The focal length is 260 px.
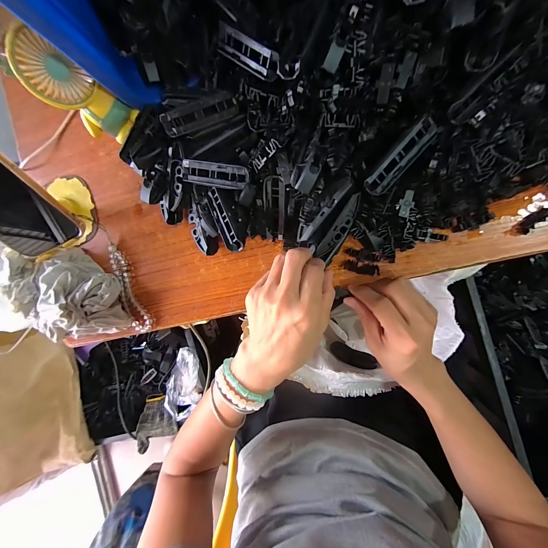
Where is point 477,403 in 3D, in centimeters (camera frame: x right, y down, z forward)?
(48.0, 30.5, 60.4)

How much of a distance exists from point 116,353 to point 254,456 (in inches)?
20.82

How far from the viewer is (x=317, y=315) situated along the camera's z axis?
21.7 centimetres

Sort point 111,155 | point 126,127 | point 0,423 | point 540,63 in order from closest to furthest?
point 540,63 < point 126,127 < point 111,155 < point 0,423

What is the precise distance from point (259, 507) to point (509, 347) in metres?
0.73

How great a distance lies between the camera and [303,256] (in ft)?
0.72

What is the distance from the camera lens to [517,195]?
0.808ft

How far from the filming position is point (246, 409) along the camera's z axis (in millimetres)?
249

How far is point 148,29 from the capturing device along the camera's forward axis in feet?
0.80

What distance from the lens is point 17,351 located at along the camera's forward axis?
631mm

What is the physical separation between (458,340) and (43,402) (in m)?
0.96

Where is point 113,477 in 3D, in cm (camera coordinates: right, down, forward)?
(-65.7, 83.1, 104.6)

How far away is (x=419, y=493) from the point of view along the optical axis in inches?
11.69

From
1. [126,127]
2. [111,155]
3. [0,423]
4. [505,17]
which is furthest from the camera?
[0,423]

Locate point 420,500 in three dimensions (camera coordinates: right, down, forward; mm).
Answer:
(168, 259, 293)

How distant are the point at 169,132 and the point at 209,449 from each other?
0.33 meters

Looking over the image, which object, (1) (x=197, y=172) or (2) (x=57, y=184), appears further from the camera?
(2) (x=57, y=184)

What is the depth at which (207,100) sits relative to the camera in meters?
0.23

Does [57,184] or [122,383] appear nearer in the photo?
[57,184]

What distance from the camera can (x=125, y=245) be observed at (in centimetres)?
32.4

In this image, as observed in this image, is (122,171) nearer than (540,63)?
No

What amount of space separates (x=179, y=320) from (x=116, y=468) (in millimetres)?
1169

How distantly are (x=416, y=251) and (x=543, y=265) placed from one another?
66.5 cm
